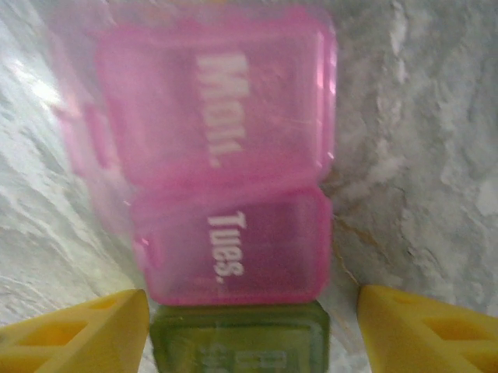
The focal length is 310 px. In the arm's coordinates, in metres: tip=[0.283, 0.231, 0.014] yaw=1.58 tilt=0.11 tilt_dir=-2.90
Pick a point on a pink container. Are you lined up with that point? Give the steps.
Pink container: at (260, 252)
Spot straight below the gripper: (253, 301)
Offset right in the image ≈ 0.002 m
Offset up in the image ≈ 0.027 m
Image right, in the arm's axes = (cos(yaw), sin(yaw)) = (cos(1.58), sin(1.58)) = (-0.009, 1.000)
Image up, in the arm's axes = (-sin(yaw), cos(yaw)) = (-1.000, -0.009)
Move = offset right * image right + offset up * image up = 0.002 * (-0.009, 1.000) + 0.027 * (-1.000, -0.009) = (-0.027, 0.002) m
New position = tip + move = (0.283, 0.231) + (-0.027, 0.002) = (0.256, 0.233) m
Distance to move = sqrt((-0.027)^2 + 0.002^2) = 0.027 m
Lined up (within 0.02 m)? 0.027 >= 0.02, so no
